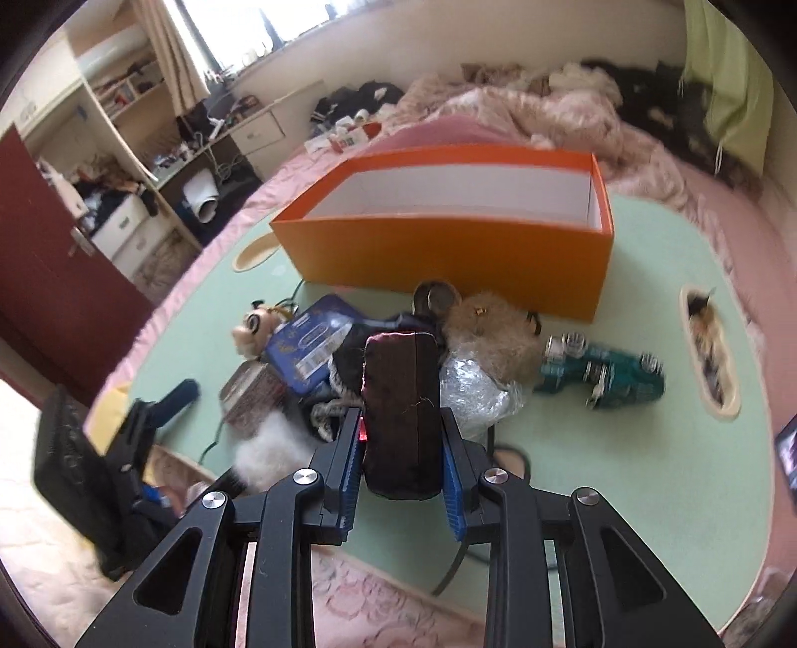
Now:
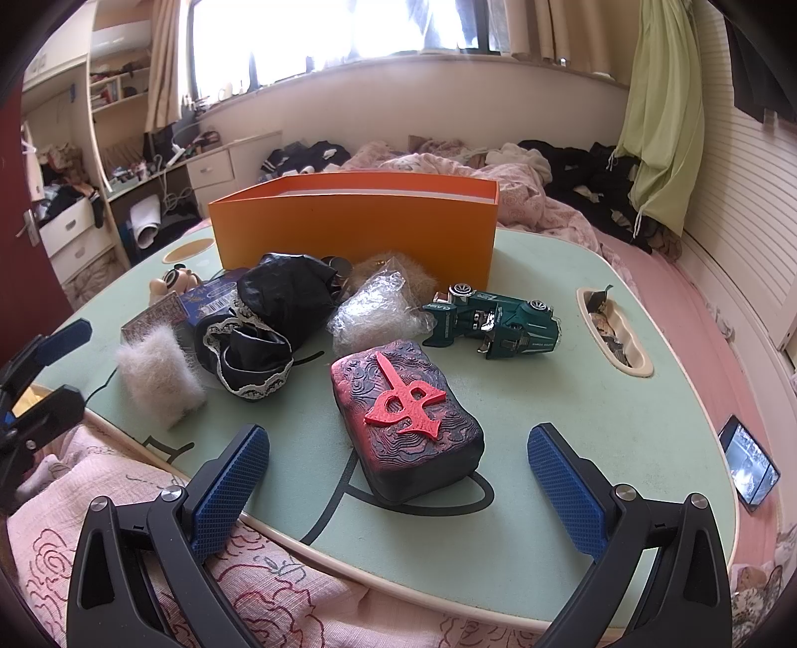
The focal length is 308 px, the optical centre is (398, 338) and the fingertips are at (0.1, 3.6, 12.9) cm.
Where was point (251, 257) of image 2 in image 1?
[331, 275]
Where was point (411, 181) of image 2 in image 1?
[492, 153]
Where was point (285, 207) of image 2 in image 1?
[359, 228]
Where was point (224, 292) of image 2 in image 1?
[316, 342]
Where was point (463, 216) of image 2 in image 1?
[570, 242]
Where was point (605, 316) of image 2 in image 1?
[705, 322]
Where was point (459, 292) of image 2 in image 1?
[572, 346]
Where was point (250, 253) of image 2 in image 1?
[328, 270]
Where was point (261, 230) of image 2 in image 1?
[336, 249]
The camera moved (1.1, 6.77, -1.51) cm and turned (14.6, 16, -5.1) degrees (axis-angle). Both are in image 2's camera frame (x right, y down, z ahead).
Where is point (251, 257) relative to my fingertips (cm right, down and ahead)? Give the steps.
Match in image 1: (331, 275)
Lens distortion: too large to triangulate
Depth ≈ 23.3 cm
Right of the camera ≈ -12.5 cm
Down from the camera ≈ -6.9 cm
From the fingertips = (right, down, depth) − fingertips = (-12.5, -6.9, 23.3) − (0.1, 3.6, 12.9) = (-12.6, -10.5, 10.4) cm
Between the fingers? no
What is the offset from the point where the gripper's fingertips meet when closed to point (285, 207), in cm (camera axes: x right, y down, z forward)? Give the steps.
Match in image 1: (359, 228)
Lens distortion: too large to triangulate
Depth ≈ 19.3 cm
Right of the camera ≈ -8.0 cm
Down from the camera ≈ -9.3 cm
From the fingertips = (right, down, depth) − fingertips = (-8.0, -9.3, 19.3) − (0.1, 3.6, 12.9) = (-8.1, -12.9, 6.4) cm
Between the fingers? no
